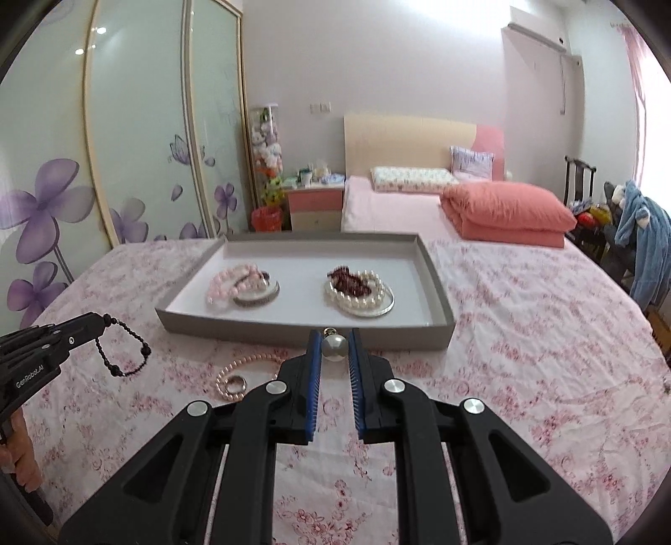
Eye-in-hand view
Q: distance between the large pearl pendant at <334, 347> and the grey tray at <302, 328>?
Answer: 0.120 m
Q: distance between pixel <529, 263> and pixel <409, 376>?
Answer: 0.335 m
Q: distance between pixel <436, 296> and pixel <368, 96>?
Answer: 2.201 m
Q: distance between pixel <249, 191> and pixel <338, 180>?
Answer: 0.869 m
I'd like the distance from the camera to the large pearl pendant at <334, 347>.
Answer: 0.117 m
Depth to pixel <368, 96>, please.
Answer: 1.847 m
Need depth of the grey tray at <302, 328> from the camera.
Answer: 0.232 m
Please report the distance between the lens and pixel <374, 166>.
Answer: 2.103 m
